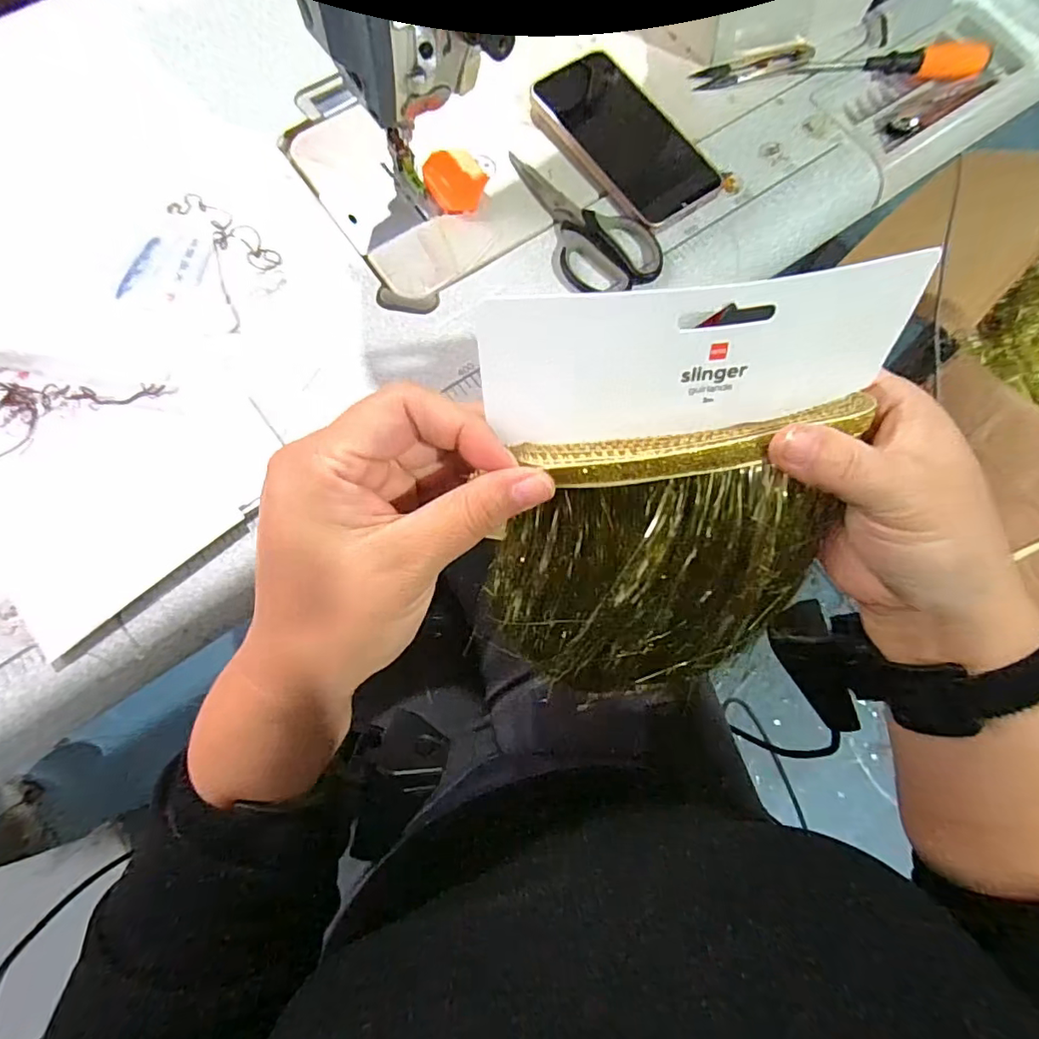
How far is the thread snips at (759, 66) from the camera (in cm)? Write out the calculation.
Endpoints: (691, 82), (815, 51)
Actual span: about 10.4 cm
Span in the image = sqrt((815 - 691)^2 + (82 - 51)^2) = 128 px
Focal length: about 540 px
Depth = focal length * actual span / span in the image = 540 * 10.4 / 128 = 43.9 cm
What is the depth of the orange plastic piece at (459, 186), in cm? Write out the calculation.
Endpoints: (422, 176), (489, 176)
Actual span: about 4.9 cm
Span in the image = 489 - 422 = 67 px
Depth = focal length * actual span / span in the image = 540 * 4.9 / 67 = 39.5 cm
